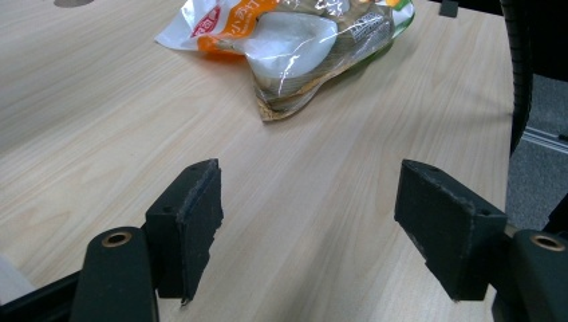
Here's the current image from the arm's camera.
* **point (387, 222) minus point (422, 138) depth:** -5 centimetres
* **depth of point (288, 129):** 23 centimetres
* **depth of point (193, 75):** 27 centimetres
